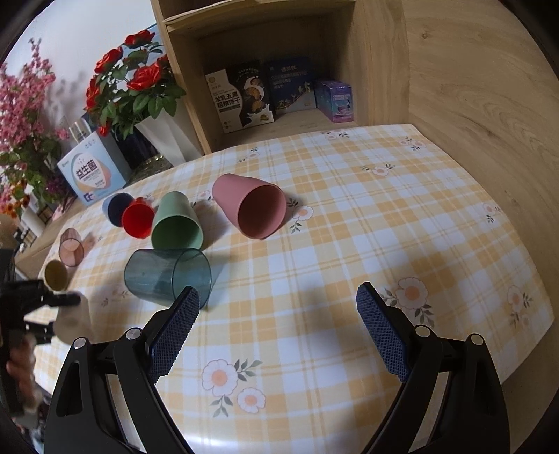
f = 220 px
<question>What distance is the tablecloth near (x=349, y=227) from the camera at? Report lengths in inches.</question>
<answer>The depth is 10.4 inches.</answer>
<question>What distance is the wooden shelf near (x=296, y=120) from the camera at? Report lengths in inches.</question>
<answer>The depth is 24.3 inches.</answer>
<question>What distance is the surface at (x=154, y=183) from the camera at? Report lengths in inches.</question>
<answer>The depth is 18.8 inches.</answer>
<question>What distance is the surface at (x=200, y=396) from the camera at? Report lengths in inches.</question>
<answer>The depth is 6.1 inches.</answer>
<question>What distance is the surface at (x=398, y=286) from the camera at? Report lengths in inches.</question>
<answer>The depth is 7.7 inches.</answer>
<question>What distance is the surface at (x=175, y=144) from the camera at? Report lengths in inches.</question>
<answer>The depth is 18.9 inches.</answer>
